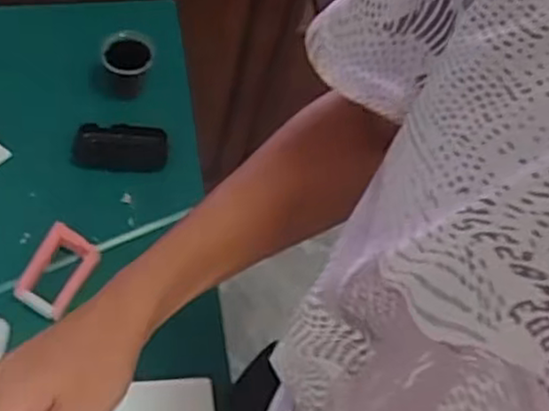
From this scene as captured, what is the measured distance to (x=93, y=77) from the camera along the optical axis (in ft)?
2.917

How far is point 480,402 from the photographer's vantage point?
279mm

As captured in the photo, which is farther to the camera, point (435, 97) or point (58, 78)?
point (58, 78)

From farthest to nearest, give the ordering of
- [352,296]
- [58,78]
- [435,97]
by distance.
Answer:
[58,78]
[352,296]
[435,97]

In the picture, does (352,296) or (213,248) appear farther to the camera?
(213,248)

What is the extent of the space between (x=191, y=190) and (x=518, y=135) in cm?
59.3

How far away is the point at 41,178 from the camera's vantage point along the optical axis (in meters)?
0.801

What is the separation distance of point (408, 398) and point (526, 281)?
0.092 meters

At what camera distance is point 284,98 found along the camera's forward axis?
4.346ft

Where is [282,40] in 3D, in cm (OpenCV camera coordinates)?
(0.9, -28.5, 121.2)

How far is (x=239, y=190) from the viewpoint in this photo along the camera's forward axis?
17.94 inches

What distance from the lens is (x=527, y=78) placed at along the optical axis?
0.862 ft

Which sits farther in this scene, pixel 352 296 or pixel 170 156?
pixel 170 156

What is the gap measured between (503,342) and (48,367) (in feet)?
0.831

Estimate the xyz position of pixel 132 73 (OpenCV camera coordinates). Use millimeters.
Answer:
(-173, -161, 825)

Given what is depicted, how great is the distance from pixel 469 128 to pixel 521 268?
58 millimetres

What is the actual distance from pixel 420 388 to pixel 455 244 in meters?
0.070

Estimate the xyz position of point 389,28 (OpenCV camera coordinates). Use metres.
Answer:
(0.055, -0.089, 0.362)

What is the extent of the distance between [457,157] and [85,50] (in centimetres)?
81.7

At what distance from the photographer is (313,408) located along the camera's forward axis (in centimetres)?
45.9

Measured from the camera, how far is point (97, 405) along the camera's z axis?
1.335ft

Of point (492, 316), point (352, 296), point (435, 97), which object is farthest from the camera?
point (352, 296)

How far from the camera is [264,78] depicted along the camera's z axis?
1274 mm
